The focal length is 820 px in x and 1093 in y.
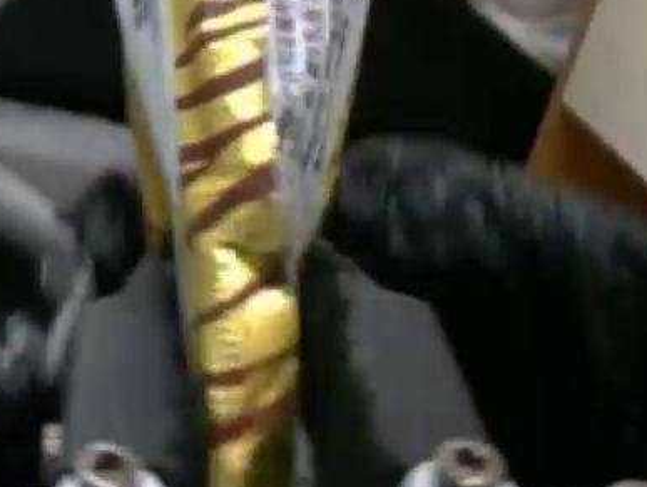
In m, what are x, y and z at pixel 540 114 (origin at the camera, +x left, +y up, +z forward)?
(-0.208, 0.094, 0.865)

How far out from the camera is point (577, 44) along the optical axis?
76.9 centimetres

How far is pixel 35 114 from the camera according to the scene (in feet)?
2.191

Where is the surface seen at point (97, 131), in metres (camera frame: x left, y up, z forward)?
(0.194, 0.073, 0.684)

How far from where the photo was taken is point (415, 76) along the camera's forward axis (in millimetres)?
804

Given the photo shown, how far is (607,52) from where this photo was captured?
0.742 metres

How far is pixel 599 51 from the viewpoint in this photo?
75.0 centimetres

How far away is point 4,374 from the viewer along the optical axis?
0.702ft

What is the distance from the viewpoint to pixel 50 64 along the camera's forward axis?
662mm

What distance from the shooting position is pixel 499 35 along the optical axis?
0.820m

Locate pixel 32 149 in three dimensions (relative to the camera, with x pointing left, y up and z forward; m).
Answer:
(0.242, 0.060, 0.653)

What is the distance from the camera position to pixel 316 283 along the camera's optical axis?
0.115 meters
